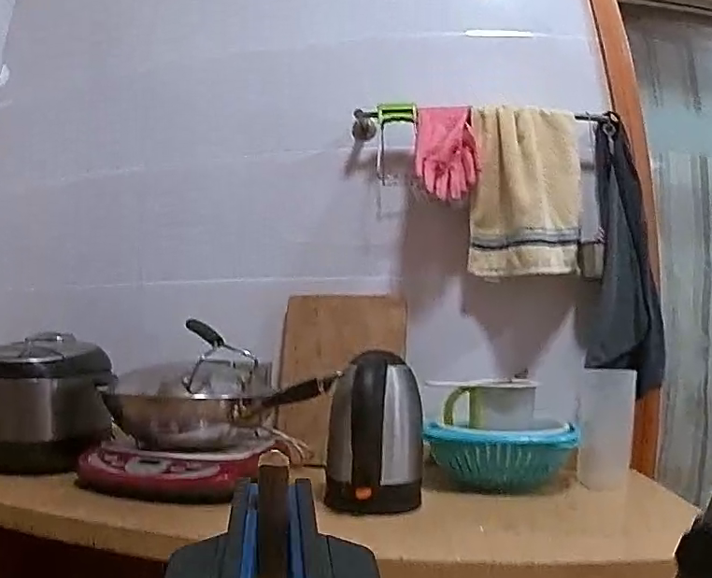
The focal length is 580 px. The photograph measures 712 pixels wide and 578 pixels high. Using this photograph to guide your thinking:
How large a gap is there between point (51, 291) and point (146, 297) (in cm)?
29.1

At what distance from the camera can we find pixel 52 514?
0.674 metres

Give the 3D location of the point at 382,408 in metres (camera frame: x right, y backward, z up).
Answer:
(0.038, -0.787, -0.164)

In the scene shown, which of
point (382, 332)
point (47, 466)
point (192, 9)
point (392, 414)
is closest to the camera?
point (392, 414)

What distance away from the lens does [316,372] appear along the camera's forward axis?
1.184 meters

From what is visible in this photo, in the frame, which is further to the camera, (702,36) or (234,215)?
(702,36)

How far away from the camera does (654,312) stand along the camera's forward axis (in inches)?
40.77

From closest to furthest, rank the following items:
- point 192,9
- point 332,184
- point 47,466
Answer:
point 47,466, point 332,184, point 192,9

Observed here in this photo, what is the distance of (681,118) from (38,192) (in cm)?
182.2

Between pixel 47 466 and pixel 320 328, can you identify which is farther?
pixel 320 328

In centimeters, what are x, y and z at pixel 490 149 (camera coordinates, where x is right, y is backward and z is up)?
(27.6, -113.4, 28.5)

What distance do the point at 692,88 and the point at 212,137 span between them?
4.505 ft

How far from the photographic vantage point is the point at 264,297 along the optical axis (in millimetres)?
1267

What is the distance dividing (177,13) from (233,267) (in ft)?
2.466

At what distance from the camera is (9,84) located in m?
1.475

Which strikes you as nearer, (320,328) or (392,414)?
(392,414)

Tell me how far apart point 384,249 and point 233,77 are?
22.77 inches

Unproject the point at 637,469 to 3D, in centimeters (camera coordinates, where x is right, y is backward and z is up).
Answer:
(61.1, -108.1, -35.8)

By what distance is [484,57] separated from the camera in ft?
4.163

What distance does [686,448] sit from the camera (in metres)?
1.346

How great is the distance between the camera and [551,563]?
1.897 ft

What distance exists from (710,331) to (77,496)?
1557mm

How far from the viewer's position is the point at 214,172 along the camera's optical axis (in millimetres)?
1325
